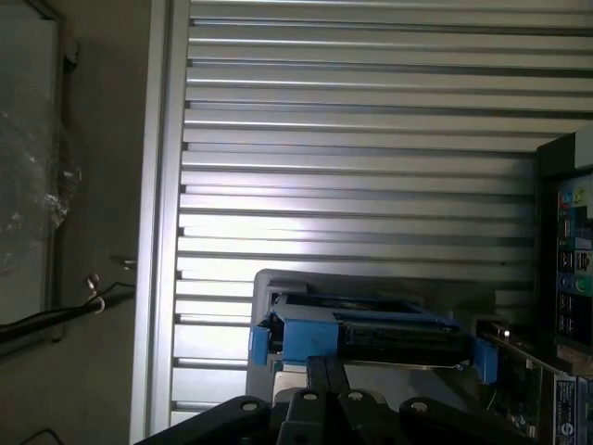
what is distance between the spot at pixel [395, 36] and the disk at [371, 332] The real-world distance between the spot at pixel [395, 36] and the disk at [371, 332] is approximately 28.6 centimetres.
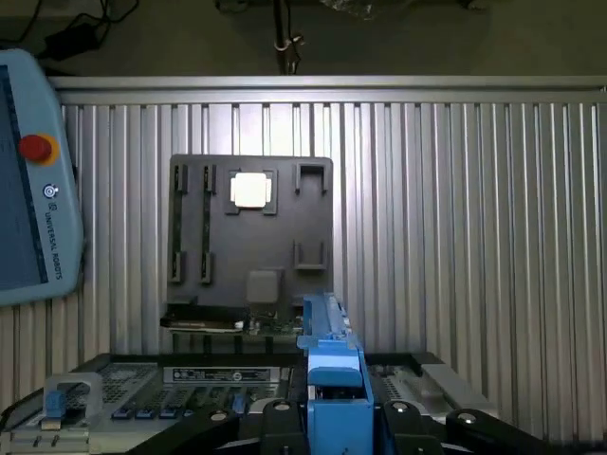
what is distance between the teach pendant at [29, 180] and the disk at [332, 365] The real-world distance between the teach pendant at [29, 180] and the disk at [332, 365] is approximately 47.4 centimetres.
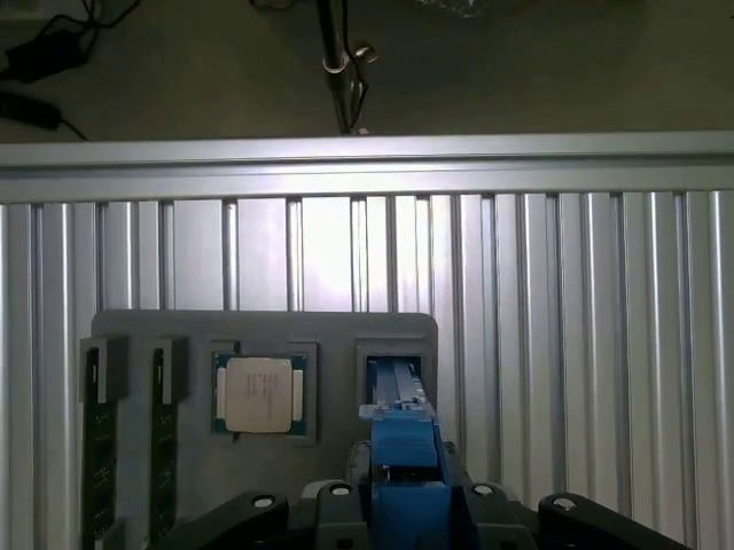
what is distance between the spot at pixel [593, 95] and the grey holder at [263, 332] The real-world distance between the spot at pixel [593, 95] and the grey holder at [263, 332] is approximately 114.4 centimetres.
